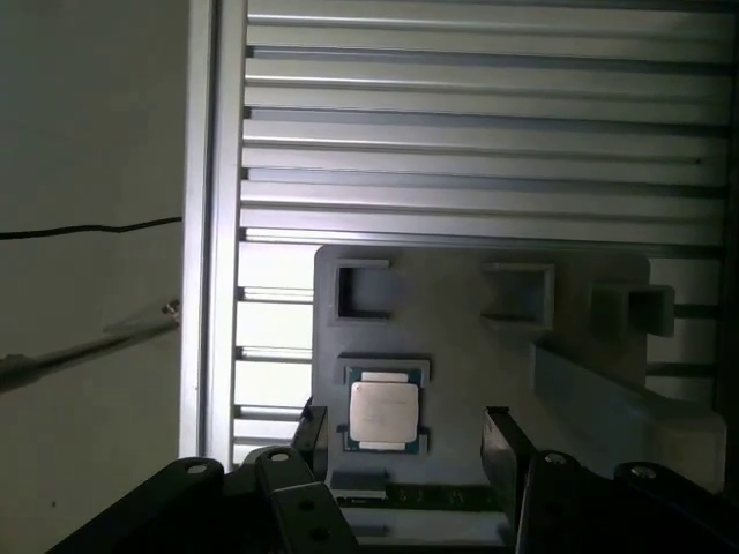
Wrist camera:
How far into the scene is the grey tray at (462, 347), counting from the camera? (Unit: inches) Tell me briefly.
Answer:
Depth: 12in.
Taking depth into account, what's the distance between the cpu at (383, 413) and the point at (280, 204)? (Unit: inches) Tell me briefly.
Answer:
~6in
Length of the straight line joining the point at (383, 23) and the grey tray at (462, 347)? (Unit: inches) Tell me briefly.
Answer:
Just about 9in.
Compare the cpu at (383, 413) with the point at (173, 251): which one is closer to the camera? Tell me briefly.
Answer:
It's the cpu at (383, 413).
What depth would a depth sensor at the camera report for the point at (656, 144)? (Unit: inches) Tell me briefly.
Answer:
Its depth is about 12in.
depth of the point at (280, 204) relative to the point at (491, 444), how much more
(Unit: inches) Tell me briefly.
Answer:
Around 6in deeper.
